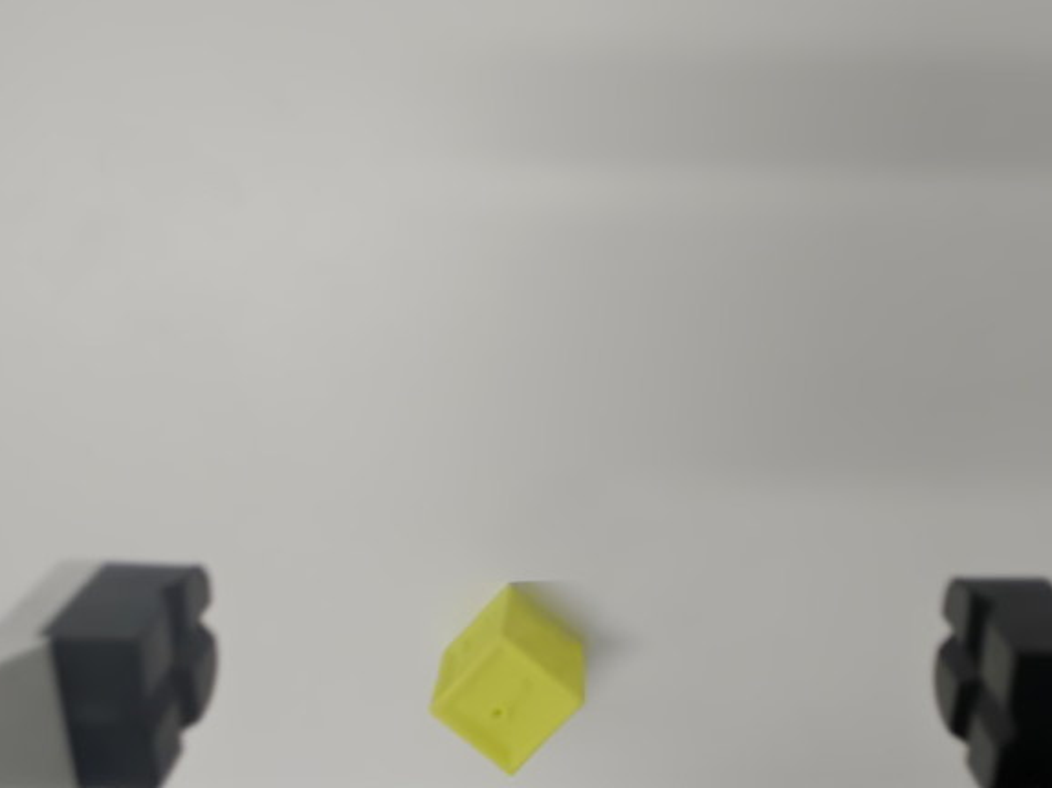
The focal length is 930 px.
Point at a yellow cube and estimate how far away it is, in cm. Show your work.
Pixel: (510, 677)
Edges: (461, 735), (569, 616)
Size in pixels = √((569 - 461)² + (735 - 616)²) = 161 px
True size ≈ 8.4 cm
Distance from the camera = focal length · true size / size in pixels = 930 · 8.4 / 161 = 48.5 cm
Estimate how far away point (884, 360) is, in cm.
47.4
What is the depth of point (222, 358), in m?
0.466
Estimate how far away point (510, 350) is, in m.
0.469
